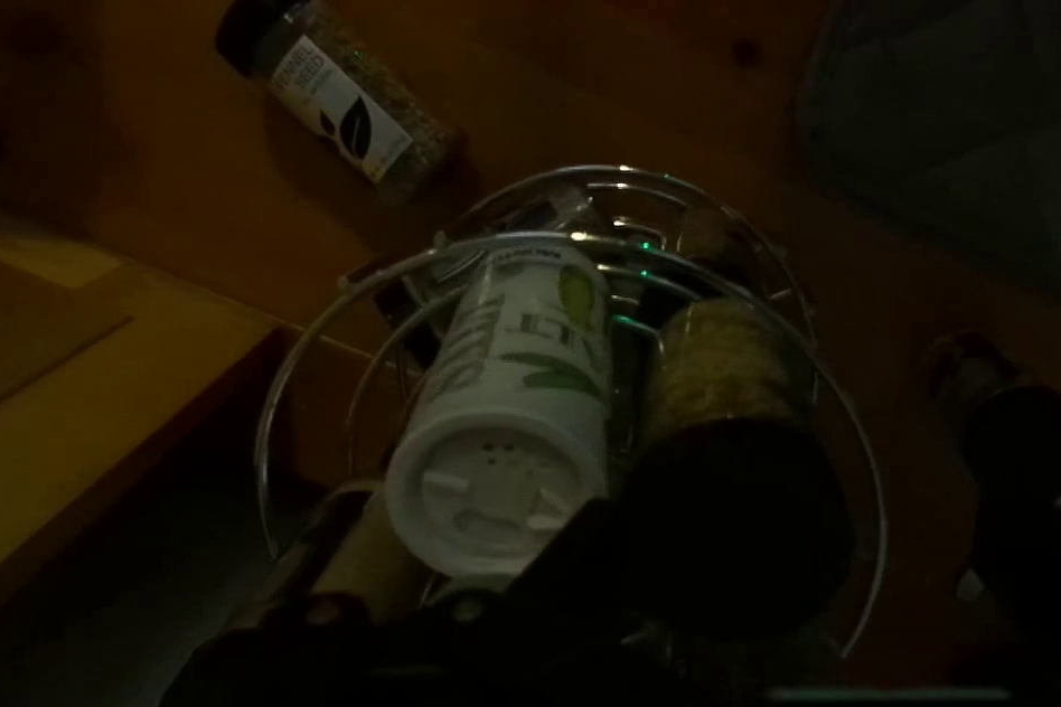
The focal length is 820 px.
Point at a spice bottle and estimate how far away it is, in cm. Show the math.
Location: (288, 46)
Edges: (304, 122), (367, 50)
Apparent span = sqrt((367 - 304)^2 + (122 - 50)^2) = 96 px
Physical span ≈ 3.7 cm
Distance = focal length * physical span / apparent span = 820 * 3.7 / 96 = 31.6 cm
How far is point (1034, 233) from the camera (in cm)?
35.4
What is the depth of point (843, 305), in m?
0.38
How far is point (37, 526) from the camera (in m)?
0.25
